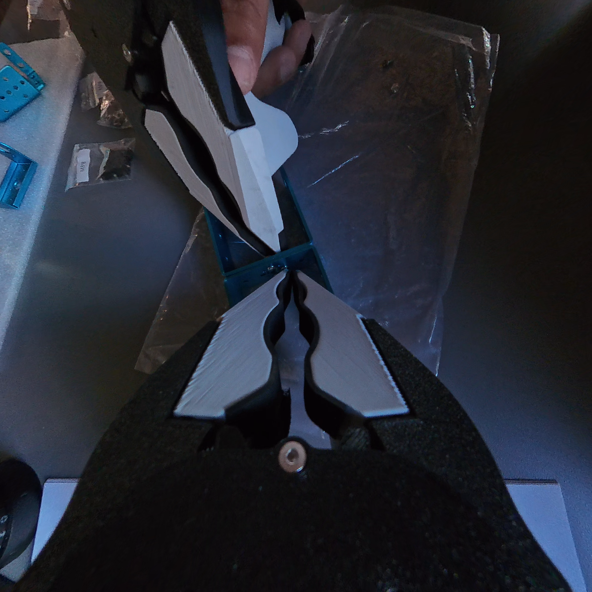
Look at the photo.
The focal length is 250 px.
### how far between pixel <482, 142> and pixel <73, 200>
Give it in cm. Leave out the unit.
30.7

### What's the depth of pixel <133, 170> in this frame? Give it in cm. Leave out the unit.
19.9

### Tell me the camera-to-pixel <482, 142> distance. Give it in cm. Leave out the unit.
16.6

